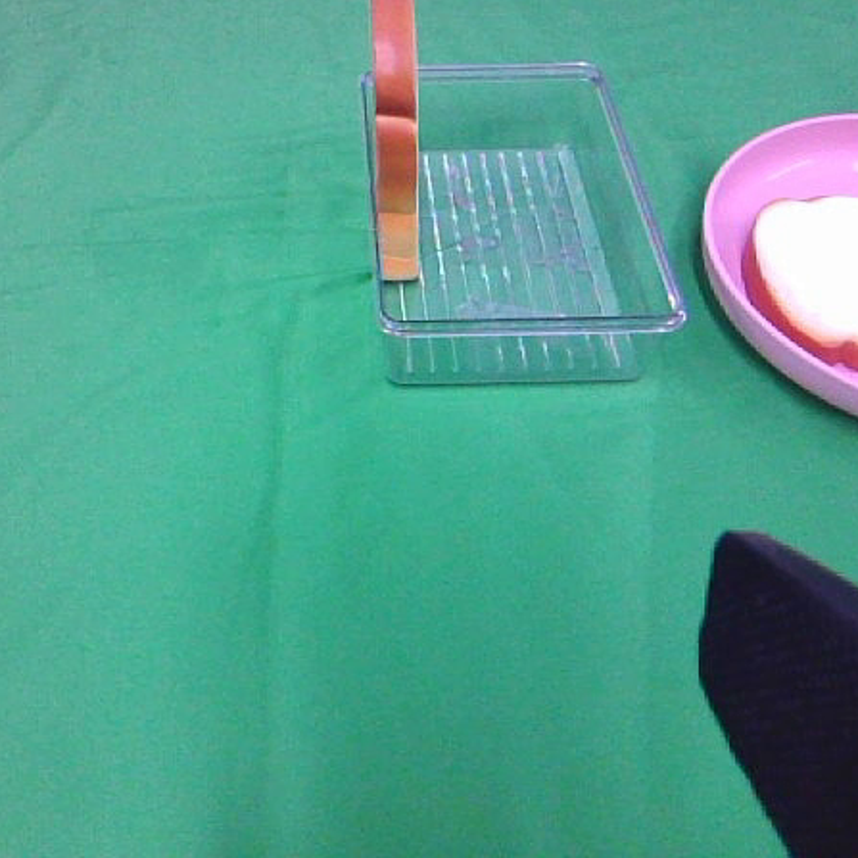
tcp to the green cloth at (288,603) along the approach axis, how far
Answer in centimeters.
Around 21.9 centimetres
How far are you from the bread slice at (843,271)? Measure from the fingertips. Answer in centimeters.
Around 42.2 centimetres
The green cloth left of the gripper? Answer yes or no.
Yes
